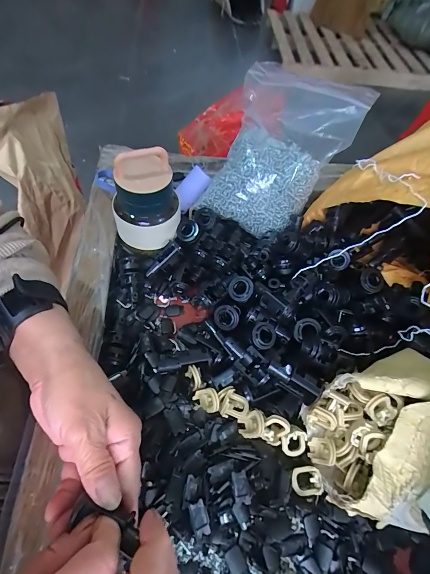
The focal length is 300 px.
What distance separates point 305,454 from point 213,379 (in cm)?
10.8

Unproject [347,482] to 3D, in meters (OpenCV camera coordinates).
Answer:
(0.110, 0.164, 0.250)

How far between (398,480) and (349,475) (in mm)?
36

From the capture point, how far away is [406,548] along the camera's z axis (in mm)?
254

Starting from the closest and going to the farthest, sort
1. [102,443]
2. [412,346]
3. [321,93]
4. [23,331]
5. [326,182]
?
1. [102,443]
2. [23,331]
3. [412,346]
4. [321,93]
5. [326,182]

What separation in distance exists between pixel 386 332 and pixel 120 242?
0.333 metres

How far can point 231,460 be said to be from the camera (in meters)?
0.262

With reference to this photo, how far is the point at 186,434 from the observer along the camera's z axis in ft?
0.902

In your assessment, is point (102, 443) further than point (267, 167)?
No

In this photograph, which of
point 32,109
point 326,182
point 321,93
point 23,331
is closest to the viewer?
point 23,331

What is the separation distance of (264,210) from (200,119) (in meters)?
0.410

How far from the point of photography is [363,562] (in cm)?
24.3

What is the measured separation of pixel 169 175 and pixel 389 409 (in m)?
0.304

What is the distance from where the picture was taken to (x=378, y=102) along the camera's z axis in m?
1.538

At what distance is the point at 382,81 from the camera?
6.697 feet

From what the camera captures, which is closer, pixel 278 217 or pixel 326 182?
pixel 278 217

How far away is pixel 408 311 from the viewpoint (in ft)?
1.077

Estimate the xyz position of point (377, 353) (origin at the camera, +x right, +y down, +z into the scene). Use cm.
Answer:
(17.2, 7.1, 31.8)

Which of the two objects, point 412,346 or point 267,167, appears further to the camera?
point 267,167

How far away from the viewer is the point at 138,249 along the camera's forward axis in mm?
369

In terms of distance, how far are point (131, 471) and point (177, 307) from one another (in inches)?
7.22

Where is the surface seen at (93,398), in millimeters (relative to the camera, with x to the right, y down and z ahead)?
(-81, 75, 200)

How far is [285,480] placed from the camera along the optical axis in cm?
26.3
